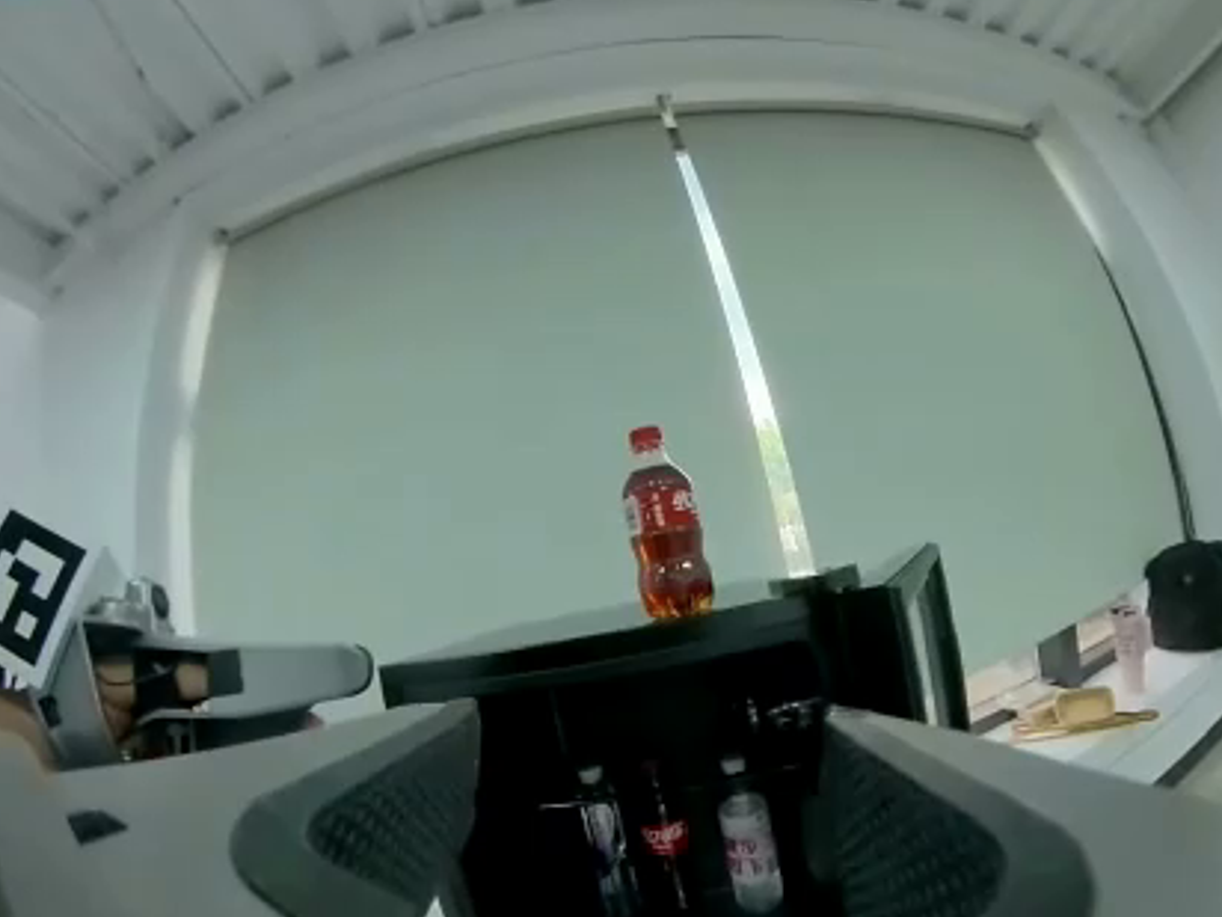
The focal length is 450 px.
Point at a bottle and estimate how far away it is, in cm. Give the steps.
Location: (662, 514)
Edge pixels: (630, 528), (699, 514)
Apparent size = √((699 - 630)² + (528 - 514)²) = 70 px
True size ≈ 5.7 cm
Depth = focal length × true size / apparent size = 450 × 5.7 / 70 = 36.6 cm
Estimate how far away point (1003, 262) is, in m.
1.261
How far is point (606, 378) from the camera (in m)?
1.143
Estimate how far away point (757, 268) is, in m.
1.202
